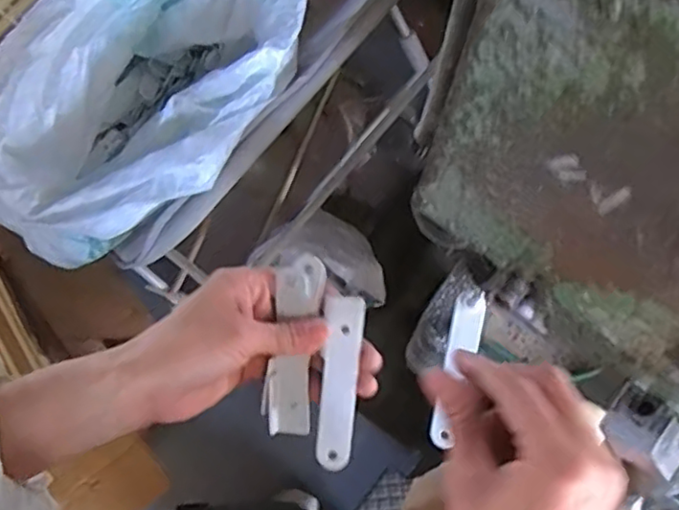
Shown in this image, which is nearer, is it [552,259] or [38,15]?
[552,259]

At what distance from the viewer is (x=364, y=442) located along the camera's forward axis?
1242 mm

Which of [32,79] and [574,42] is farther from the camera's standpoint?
[32,79]

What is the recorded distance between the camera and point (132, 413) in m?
0.349

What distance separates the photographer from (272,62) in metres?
0.565

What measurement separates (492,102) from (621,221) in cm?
3.8

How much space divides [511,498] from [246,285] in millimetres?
181

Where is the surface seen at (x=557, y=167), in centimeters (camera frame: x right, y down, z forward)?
(4.6, -1.8, 13.9)

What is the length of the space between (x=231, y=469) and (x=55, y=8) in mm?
948

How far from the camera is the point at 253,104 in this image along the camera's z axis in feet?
1.907

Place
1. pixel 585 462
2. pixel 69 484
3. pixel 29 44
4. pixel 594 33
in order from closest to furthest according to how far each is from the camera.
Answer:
pixel 594 33 < pixel 585 462 < pixel 29 44 < pixel 69 484

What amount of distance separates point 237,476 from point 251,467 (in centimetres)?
3.3

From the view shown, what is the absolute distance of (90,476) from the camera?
117.6 cm

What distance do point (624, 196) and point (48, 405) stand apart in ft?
1.013

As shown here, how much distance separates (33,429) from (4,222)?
1.437 feet

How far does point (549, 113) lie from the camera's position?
12.6cm

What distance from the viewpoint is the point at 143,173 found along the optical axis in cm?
55.4

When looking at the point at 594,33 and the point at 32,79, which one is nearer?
the point at 594,33

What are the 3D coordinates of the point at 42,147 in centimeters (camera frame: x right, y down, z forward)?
(-28.1, -10.2, 60.2)

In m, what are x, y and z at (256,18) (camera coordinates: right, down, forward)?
(-0.079, -0.223, 0.609)

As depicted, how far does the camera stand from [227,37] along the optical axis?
2.043ft

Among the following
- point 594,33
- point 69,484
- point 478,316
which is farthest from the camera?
point 69,484

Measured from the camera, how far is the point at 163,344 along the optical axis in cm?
34.3
